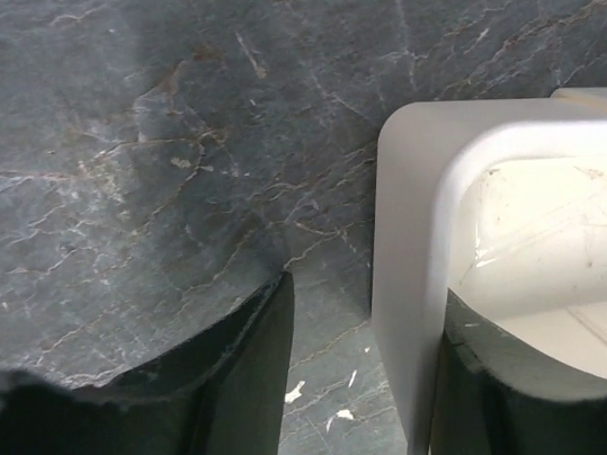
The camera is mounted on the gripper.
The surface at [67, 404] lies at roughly 4 cm from the camera.
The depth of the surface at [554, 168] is 15 cm.
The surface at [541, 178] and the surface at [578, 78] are 3 cm apart.
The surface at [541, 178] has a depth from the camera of 15 cm.
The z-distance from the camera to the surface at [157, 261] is 15 cm.
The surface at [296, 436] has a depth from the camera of 19 cm.
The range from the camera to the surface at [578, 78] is 15 cm.
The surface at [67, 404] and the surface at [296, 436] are 16 cm apart.
